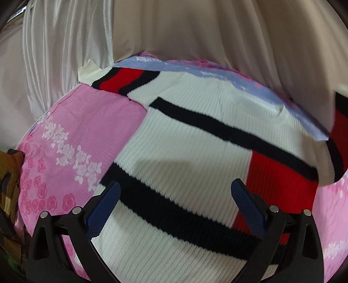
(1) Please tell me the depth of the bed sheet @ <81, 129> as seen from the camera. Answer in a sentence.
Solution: The bed sheet @ <81, 129> sits 0.286 metres from the camera.
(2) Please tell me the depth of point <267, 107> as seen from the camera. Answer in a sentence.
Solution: Point <267, 107> sits 0.338 metres from the camera.
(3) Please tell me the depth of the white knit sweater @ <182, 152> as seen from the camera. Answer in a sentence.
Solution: The white knit sweater @ <182, 152> sits 0.248 metres from the camera.
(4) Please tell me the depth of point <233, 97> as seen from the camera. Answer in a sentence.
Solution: Point <233, 97> sits 0.344 metres from the camera.
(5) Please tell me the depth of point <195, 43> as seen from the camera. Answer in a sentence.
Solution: Point <195, 43> sits 0.493 metres from the camera.
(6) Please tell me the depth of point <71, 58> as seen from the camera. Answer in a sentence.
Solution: Point <71, 58> sits 0.323 metres from the camera.
